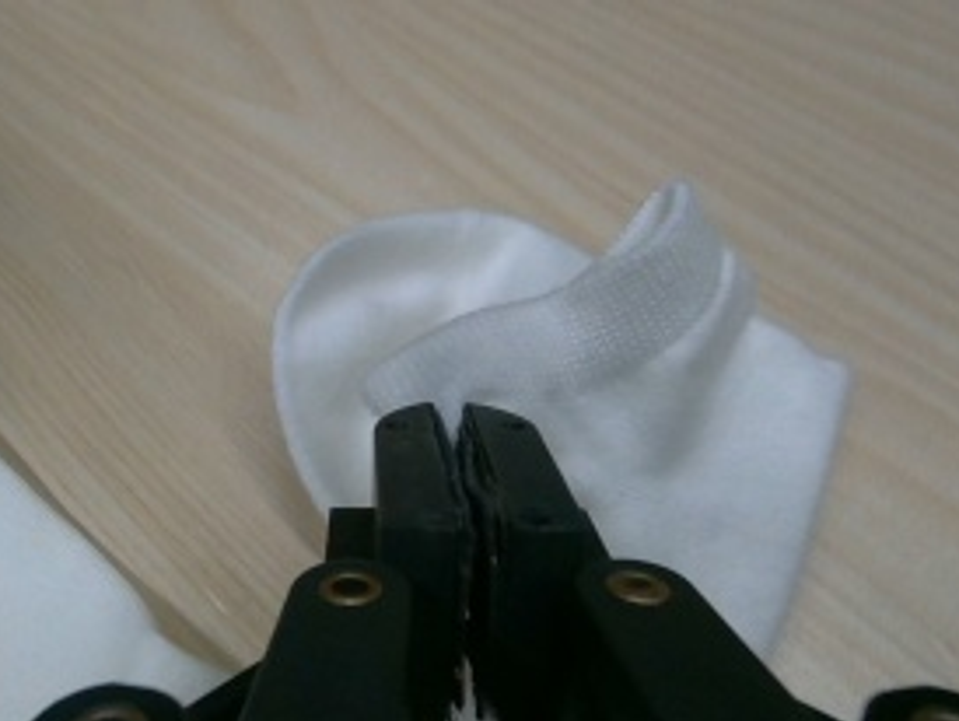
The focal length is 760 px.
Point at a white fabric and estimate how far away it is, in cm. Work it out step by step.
Pixel: (729, 435)
Endpoints: (300, 280), (827, 450)
Apparent size = sqrt((827 - 300)^2 + (450 - 280)^2) = 554 px
True size ≈ 9.7 cm
Distance from the camera = focal length * true size / apparent size = 760 * 9.7 / 554 = 13.3 cm
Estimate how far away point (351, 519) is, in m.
0.088
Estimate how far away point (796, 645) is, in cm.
12.7
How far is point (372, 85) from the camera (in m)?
0.187
